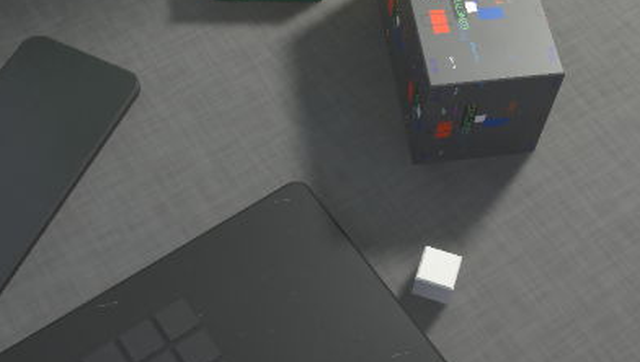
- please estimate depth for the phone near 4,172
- roughly 539mm
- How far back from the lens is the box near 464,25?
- roughly 511mm
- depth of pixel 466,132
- roughly 535mm
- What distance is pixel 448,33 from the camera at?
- roughly 508mm
